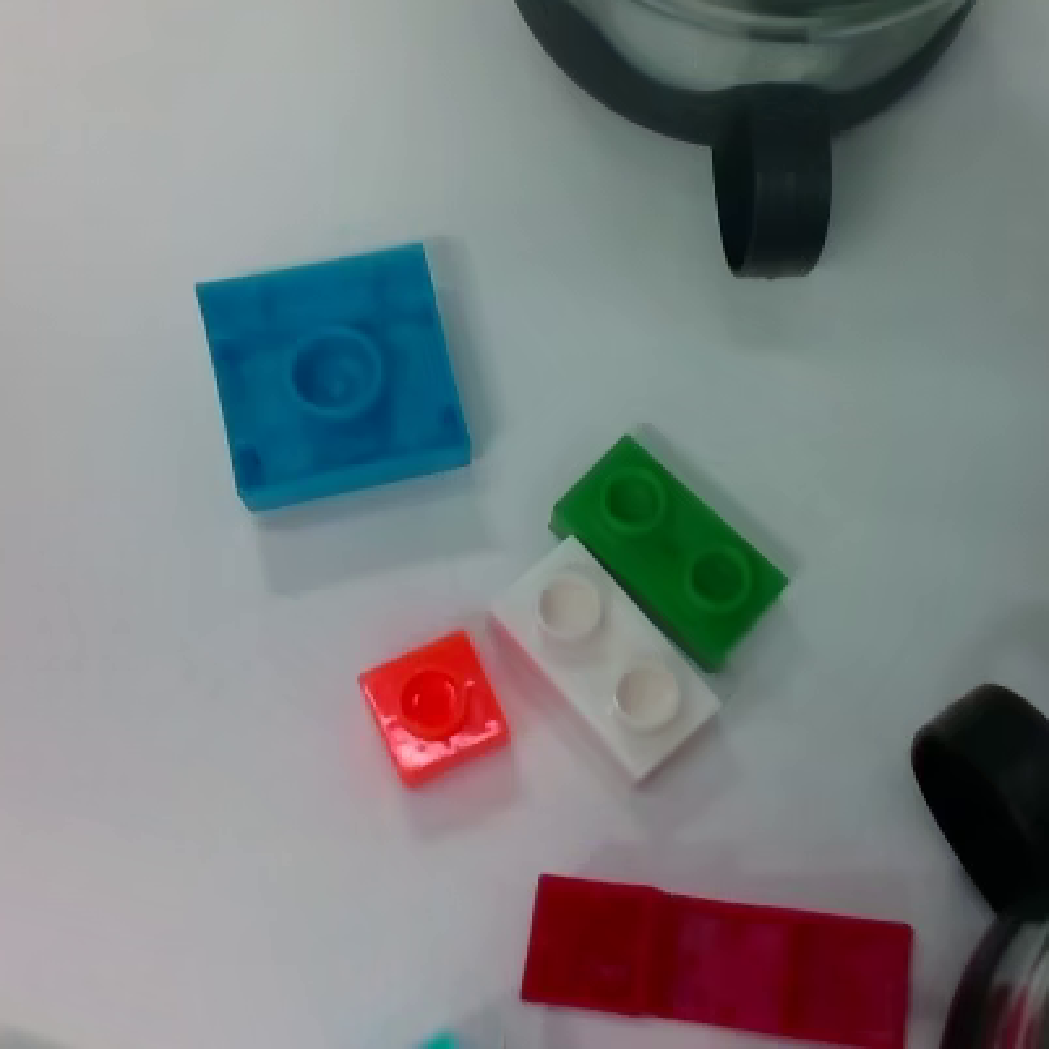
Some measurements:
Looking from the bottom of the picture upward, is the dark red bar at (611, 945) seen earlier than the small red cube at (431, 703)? Yes.
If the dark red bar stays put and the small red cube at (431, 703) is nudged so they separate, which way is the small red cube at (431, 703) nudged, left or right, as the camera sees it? Left.
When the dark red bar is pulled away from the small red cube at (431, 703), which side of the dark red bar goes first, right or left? Right.
